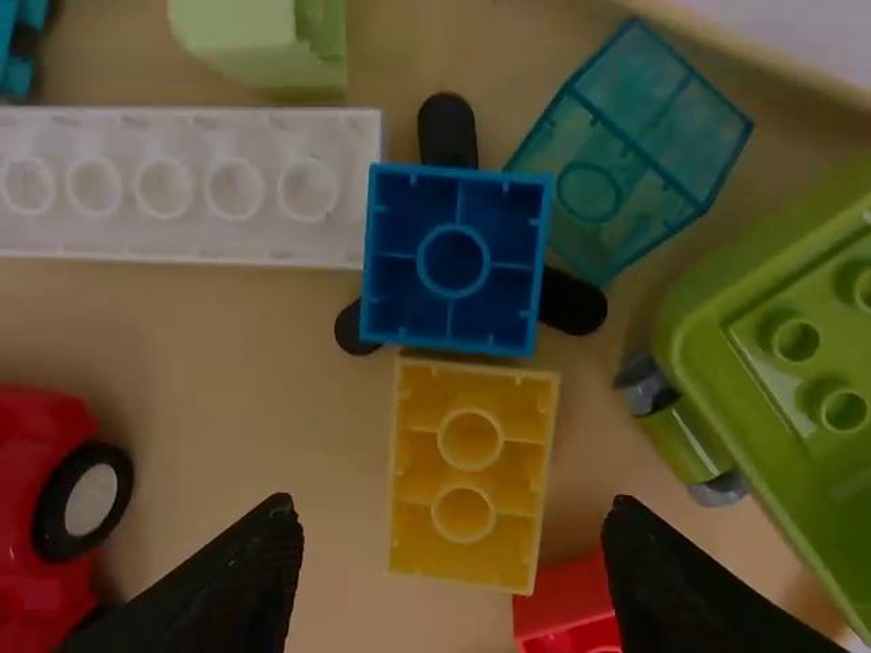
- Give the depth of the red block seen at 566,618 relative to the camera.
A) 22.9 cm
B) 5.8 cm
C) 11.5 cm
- C
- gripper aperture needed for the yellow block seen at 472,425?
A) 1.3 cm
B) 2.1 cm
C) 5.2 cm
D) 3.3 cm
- D
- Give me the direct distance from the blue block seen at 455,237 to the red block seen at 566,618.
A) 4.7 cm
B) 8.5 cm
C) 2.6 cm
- B
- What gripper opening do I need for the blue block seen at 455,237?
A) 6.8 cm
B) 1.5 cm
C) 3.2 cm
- C
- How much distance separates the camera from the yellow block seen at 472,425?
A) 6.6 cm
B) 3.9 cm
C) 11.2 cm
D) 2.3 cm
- C
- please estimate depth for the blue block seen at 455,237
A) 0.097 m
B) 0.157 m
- A
